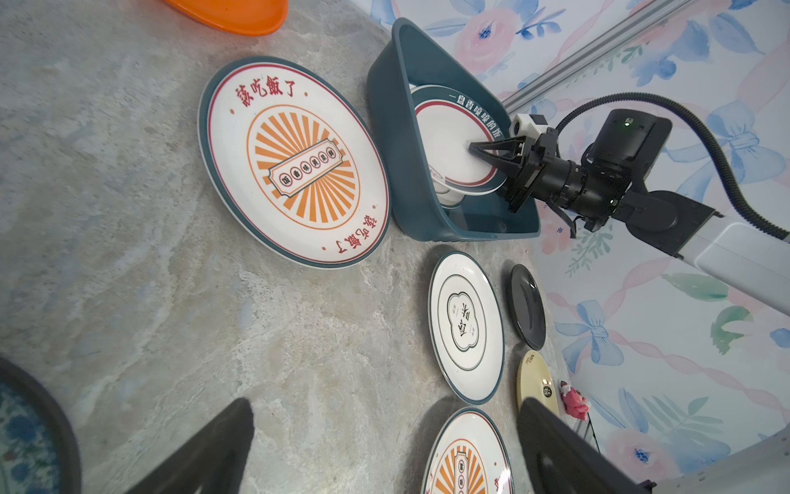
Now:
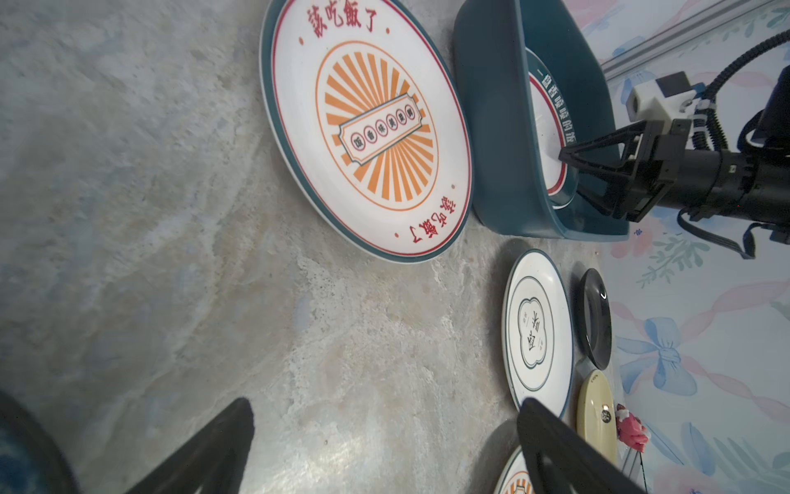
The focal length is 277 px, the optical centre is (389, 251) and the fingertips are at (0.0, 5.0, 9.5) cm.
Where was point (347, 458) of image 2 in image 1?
[291, 427]
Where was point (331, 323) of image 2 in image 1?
[271, 321]
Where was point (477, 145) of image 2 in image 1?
[391, 173]
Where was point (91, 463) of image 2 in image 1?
[80, 430]
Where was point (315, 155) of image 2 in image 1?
[248, 193]
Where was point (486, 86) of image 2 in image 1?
[392, 127]
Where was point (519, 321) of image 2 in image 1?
[448, 312]
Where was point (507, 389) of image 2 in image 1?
[440, 370]
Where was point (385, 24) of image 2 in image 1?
[303, 89]
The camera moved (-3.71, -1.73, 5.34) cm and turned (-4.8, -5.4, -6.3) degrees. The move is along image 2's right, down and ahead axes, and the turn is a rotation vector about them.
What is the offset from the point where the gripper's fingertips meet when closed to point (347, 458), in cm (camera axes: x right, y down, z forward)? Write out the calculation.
Match in image 1: (291, 427)
Lens distortion: small
Without the rotation = (291, 427) rotated by (4.8, 5.4, 6.3) degrees = (307, 382)
Disparity in y = 382 - 458 = -76 px
Pixels from centre = 382 - 251 = 131 px
Depth = (focal length · move down - pixels from centre · move ahead) / disparity = (277 · (-1.73) - 131 · 5.34) / (-76) = (-479.21 - 699.54) / (-76) = -1178.75 / (-76) = 15.5 cm
Right of the camera ≈ -2.4 cm
Down from the camera ≈ 10.8 cm
Offset = (right, down, depth) - fingertips = (-2.4, 10.8, 15.5) - (0.0, 5.0, 9.5) = (-2.4, 5.8, 6.0) cm
Would the fingertips close on that exact spot? no
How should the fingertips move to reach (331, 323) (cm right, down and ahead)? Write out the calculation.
Match in image 1: (271, 321)
Lens distortion: small
Without the rotation = (271, 321) rotated by (4.8, 5.4, 6.3) degrees = (297, 284)
Disparity in y = 284 - 323 = -39 px
Pixels from centre = 284 - 251 = 33 px
Depth = (focal length · move down - pixels from centre · move ahead) / disparity = (277 · (-1.73) - 33 · 5.34) / (-39) = (-479.21 - 176.22) / (-39) = -655.43 / (-39) = 16.8 cm
Right of the camera ≈ -3.5 cm
Down from the camera ≈ 4.1 cm
Offset = (right, down, depth) - fingertips = (-3.5, 4.1, 16.8) - (0.0, 5.0, 9.5) = (-3.5, -0.9, 7.3) cm
Would the fingertips close on that exact spot? no
